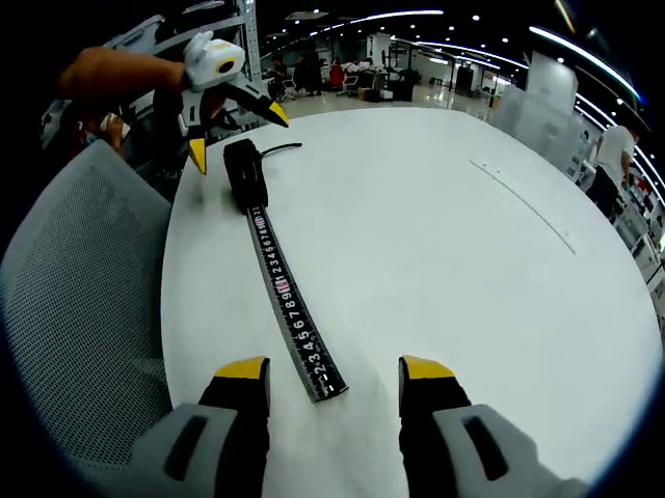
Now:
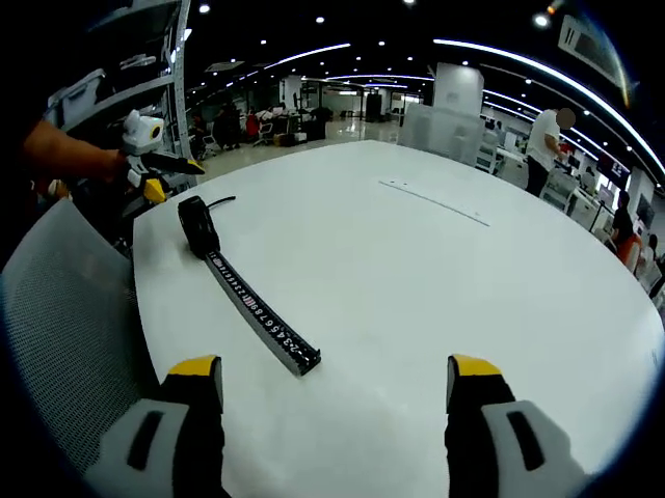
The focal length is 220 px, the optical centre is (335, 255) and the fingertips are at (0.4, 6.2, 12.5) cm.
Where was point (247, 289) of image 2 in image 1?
[285, 269]
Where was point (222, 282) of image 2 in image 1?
[258, 250]
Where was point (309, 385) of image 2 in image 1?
[323, 413]
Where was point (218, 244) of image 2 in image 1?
[266, 198]
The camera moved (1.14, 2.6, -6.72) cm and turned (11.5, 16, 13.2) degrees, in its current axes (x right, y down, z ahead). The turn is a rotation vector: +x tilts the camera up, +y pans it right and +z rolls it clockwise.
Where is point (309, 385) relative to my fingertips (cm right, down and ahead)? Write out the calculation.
Same point in image 1: (323, 413)
Lens distortion: too large to triangulate
Depth ≈ 16.8 cm
Right of the camera ≈ -2.3 cm
Down from the camera ≈ 11.4 cm
Offset = (right, down, depth) - fingertips = (-2.3, 11.4, 16.8) - (0.4, 6.2, 12.5) = (-2.7, 5.2, 4.3) cm
Is that point where the fingertips would close? no
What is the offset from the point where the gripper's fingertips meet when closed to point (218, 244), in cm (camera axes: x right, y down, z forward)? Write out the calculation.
Same point in image 1: (266, 198)
Lens distortion: too large to triangulate
Depth ≈ 30.6 cm
Right of the camera ≈ -18.0 cm
Down from the camera ≈ -1.8 cm
Offset = (right, down, depth) - fingertips = (-18.0, -1.8, 30.6) - (0.4, 6.2, 12.5) = (-18.4, -8.0, 18.1) cm
Is that point where the fingertips would close? no
